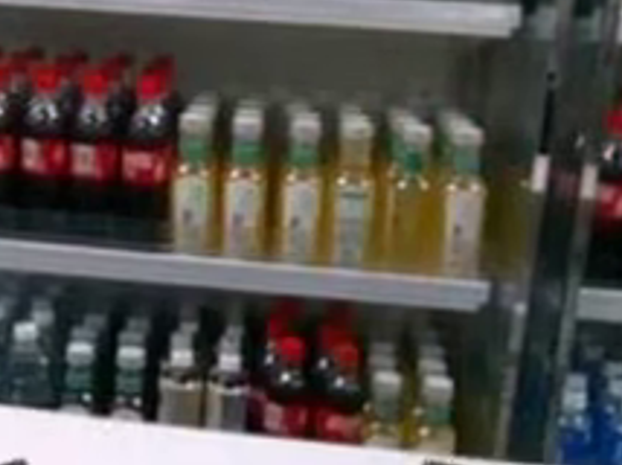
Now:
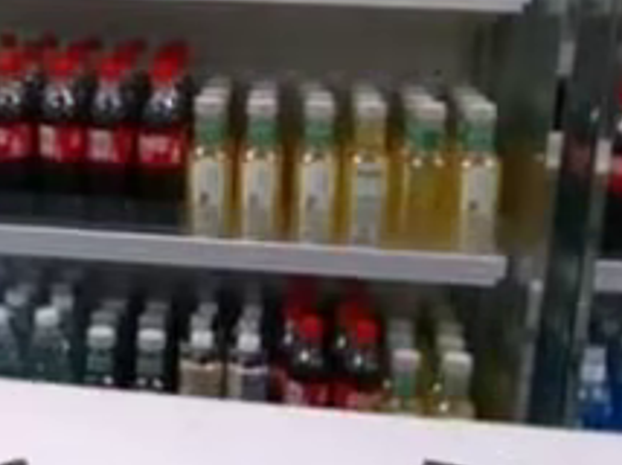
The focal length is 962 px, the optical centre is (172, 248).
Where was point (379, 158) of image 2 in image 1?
[364, 180]
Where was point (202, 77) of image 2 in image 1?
[188, 93]
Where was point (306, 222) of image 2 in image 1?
[290, 242]
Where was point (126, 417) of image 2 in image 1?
[105, 435]
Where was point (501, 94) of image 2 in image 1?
[488, 119]
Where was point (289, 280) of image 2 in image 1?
[271, 300]
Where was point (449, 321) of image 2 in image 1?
[430, 345]
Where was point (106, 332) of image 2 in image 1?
[85, 349]
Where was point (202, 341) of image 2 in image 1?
[182, 360]
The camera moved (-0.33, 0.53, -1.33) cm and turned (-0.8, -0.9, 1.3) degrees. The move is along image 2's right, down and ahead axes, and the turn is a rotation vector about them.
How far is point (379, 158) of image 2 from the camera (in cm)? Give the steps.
Match in image 1: (364, 180)
Lens distortion: small
Without the rotation = (364, 180) rotated by (0.8, 0.9, -1.3) degrees = (378, 162)
Disparity in y = 162 - 158 = 4 px, too small to triangulate
Depth by eye ≈ 128.9 cm
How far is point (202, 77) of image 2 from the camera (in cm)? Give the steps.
Match in image 1: (188, 93)
Lens distortion: small
Without the rotation = (188, 93) rotated by (0.8, 0.9, -1.3) degrees = (199, 79)
Disparity in x = 199 - 202 = -3 px, too small to triangulate
Depth by eye ≈ 153.2 cm
